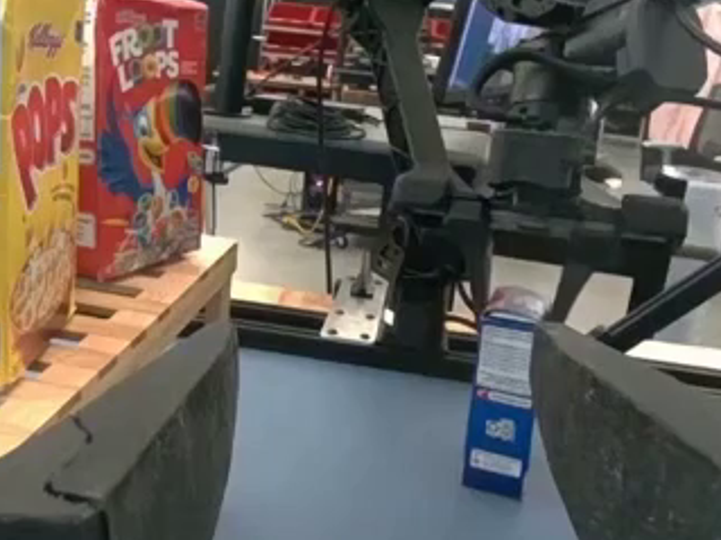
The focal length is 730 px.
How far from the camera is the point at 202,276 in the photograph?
346mm

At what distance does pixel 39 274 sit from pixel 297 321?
498 mm

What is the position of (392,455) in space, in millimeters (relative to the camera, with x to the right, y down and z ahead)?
(21, 131, 532)

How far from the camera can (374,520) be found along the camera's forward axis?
45.9 centimetres

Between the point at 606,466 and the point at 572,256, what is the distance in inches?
16.35

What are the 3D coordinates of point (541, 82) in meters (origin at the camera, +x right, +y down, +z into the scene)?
(0.120, -0.125, 0.487)

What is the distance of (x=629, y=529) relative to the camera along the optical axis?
0.270 ft

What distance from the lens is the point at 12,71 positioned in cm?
19.1

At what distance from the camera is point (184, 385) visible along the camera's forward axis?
0.271 ft

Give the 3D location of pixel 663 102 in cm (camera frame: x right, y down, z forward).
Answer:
(17.9, -10.0, 43.8)

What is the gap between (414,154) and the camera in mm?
645

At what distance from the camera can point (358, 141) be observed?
3.521ft

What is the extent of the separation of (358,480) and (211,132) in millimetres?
748

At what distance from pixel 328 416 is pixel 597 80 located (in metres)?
0.311

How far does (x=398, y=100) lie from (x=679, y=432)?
2.004ft

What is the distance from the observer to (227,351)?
0.315 feet

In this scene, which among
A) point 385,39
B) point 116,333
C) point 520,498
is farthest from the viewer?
point 385,39

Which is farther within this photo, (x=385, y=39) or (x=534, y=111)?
(x=385, y=39)

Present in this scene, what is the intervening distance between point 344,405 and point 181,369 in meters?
0.515

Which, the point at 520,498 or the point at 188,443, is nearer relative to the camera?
the point at 188,443

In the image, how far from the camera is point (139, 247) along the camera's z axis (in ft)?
1.059

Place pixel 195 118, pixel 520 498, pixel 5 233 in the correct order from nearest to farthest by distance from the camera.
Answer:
pixel 5 233
pixel 195 118
pixel 520 498
